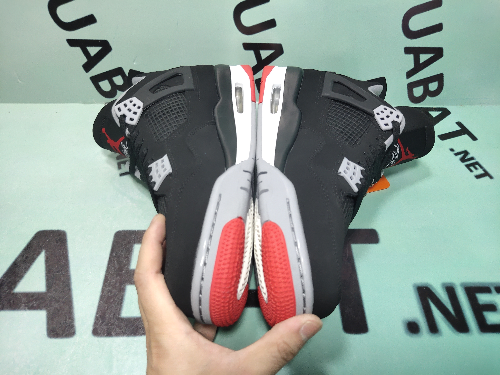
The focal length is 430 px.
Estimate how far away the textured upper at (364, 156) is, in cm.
42.8
